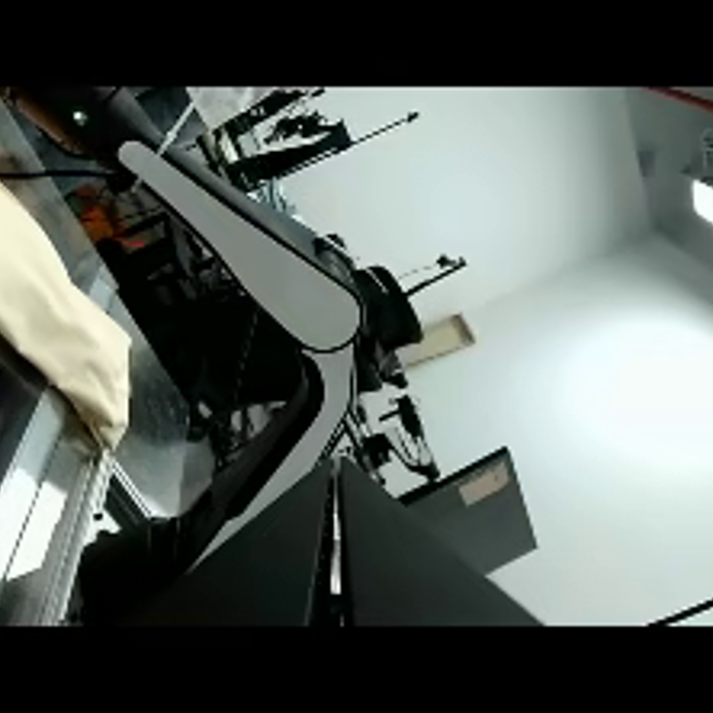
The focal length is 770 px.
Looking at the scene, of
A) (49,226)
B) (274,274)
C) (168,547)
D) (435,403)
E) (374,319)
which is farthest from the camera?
(435,403)

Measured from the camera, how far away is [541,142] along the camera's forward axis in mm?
4933

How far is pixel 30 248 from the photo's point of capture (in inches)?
30.71

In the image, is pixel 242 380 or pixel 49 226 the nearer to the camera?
pixel 49 226

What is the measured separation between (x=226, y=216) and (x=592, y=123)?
4.950m

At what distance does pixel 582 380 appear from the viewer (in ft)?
15.380

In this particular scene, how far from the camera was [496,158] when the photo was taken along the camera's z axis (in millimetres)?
4935

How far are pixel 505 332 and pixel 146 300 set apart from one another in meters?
3.625

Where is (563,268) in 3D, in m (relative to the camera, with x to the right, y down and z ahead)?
(1.445, -0.617, 5.443)

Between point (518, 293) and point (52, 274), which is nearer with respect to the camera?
point (52, 274)

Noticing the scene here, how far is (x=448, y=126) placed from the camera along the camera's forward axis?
4.771 meters

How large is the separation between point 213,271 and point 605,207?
3256 mm

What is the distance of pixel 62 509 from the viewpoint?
0.737 metres

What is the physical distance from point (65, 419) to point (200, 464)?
2.680m

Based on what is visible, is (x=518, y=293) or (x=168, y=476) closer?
(x=168, y=476)

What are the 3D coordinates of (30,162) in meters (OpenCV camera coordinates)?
(-0.405, -0.242, 0.951)

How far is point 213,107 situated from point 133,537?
1613mm

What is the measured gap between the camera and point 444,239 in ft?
16.953

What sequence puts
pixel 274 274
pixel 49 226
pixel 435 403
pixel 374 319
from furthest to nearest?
pixel 435 403 > pixel 374 319 > pixel 49 226 > pixel 274 274

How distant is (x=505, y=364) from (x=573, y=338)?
17.91 inches

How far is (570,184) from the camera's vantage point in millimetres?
5123

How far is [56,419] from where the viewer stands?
0.793m

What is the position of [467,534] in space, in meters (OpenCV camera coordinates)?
(0.259, 0.417, 1.806)
